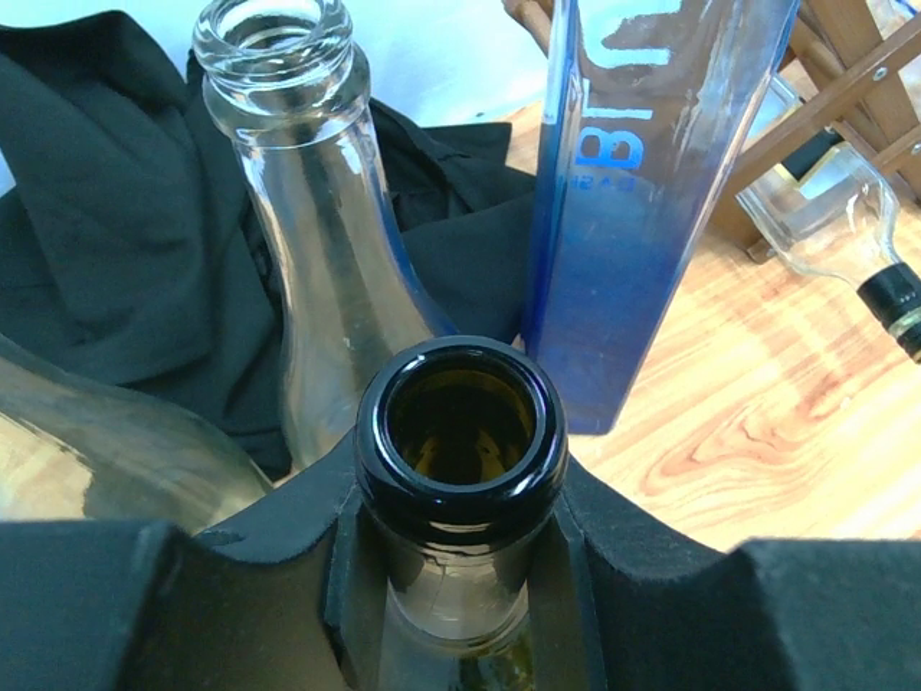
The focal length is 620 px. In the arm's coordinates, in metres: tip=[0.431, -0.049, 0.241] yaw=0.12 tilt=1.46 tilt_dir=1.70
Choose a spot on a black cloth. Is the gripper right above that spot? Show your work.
Black cloth: at (112, 267)
Going straight down, the gripper lands at: (489, 614)
Error right in the picture ~ -0.194 m
Error up in the picture ~ 0.145 m
Picture right, in the arm's axes = (cos(yaw), sin(yaw)) = (cos(0.12), sin(0.12)) = (0.993, 0.120)
Picture up, in the arm's axes = (-sin(yaw), cos(yaw)) = (-0.120, 0.993)
Move = error right * picture right + error up * picture up = -0.194 * (0.993, 0.120) + 0.145 * (-0.120, 0.993) = (-0.210, 0.121) m
New position = tip + move = (0.431, -0.049) + (-0.210, 0.121) = (0.221, 0.072) m
Length of the move = sqrt((-0.210)**2 + 0.121**2) = 0.242 m
Lined up (within 0.02 m)? 0.242 >= 0.02, so no
